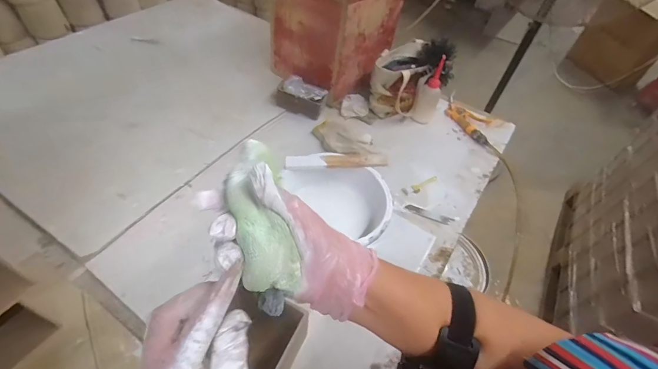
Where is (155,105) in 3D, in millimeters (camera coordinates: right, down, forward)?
(-489, -222, 944)

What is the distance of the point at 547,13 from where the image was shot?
50.34 inches

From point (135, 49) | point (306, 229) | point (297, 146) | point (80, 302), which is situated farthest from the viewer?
point (135, 49)

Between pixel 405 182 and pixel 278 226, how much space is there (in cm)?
58.9

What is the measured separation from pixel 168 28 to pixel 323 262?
1.199 m

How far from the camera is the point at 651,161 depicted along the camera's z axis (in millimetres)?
1145

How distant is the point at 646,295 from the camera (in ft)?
2.797

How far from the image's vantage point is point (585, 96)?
7.098ft

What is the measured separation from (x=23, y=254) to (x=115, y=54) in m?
0.701

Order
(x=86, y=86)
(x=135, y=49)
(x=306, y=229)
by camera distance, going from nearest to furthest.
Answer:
(x=306, y=229) < (x=86, y=86) < (x=135, y=49)

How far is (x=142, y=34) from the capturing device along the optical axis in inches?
43.16

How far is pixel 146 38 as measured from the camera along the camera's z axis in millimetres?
1101

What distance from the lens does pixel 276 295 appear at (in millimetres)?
261

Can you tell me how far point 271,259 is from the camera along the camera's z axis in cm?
23.7

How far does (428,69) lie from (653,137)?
83.9cm

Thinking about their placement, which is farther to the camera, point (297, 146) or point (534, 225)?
point (534, 225)

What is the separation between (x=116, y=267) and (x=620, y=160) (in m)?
1.630

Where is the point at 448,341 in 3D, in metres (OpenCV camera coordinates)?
(0.095, 0.125, 0.267)

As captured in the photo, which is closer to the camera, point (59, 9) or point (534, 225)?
point (59, 9)

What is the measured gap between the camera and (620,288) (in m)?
0.933

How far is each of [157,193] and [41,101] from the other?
19.93 inches

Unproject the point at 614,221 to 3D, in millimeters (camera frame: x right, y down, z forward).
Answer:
(950, 122, 1116)

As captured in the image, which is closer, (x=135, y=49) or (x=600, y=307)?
(x=600, y=307)
